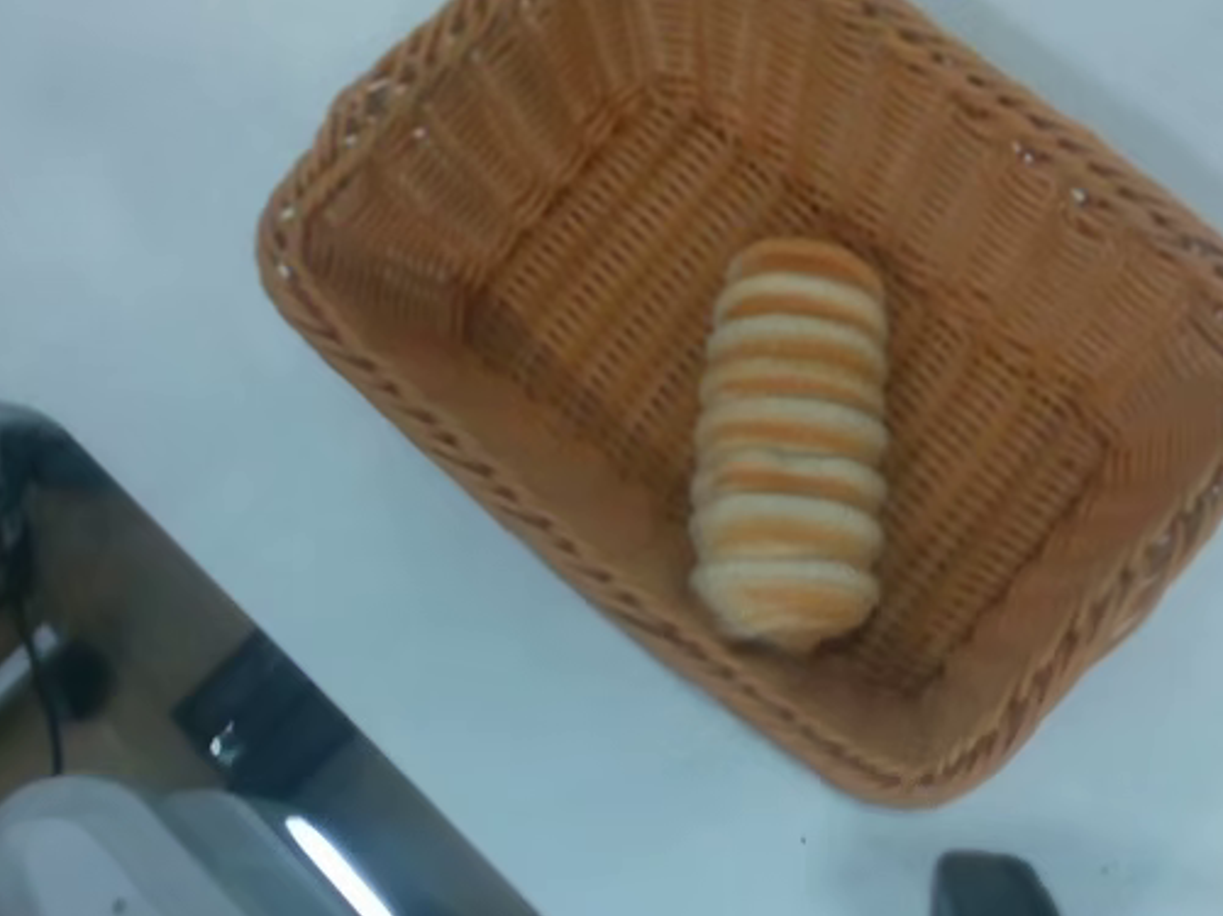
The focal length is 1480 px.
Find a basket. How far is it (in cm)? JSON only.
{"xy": [1031, 311], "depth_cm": 51.0}
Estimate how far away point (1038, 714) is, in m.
0.430
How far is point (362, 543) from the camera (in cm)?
55.6
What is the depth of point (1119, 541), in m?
0.449
